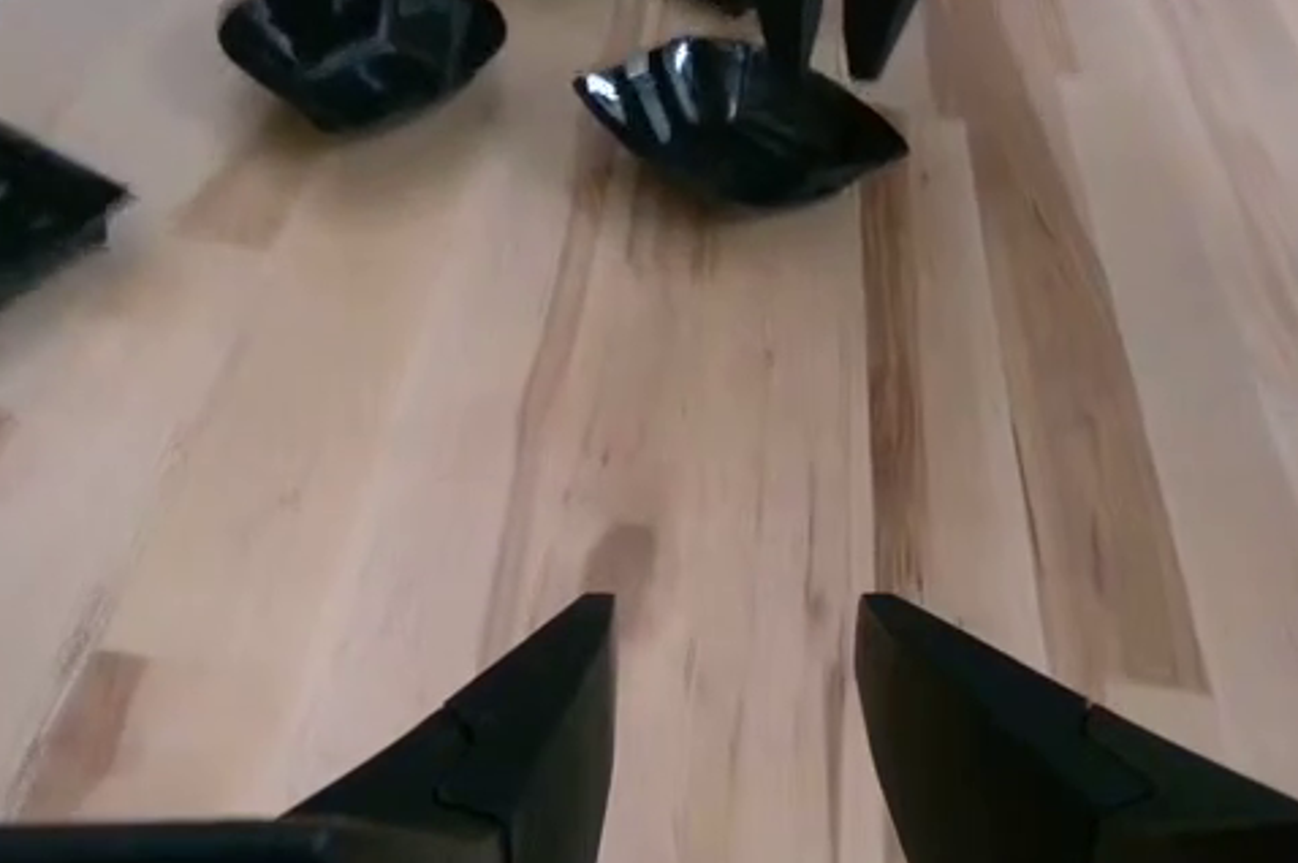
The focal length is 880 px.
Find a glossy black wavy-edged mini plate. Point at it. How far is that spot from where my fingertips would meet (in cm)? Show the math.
Where the fingertips would meet: at (751, 626), depth ≈ 10.9 cm
Glossy black wavy-edged mini plate: at (753, 131), depth ≈ 30.3 cm
Forward = object depth − fingertip depth = 30.3 − 10.9 = 19.4 cm
Right of the fingertips ≈ 2.0 cm
Down from the fingertips ≈ -13.8 cm
Distance = √(forward² + right² + down²) = √(19.4² + 2.0² + (-13.8)²) = 23.9 cm
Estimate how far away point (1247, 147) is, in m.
0.366
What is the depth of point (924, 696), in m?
0.084
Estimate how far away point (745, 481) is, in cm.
23.9
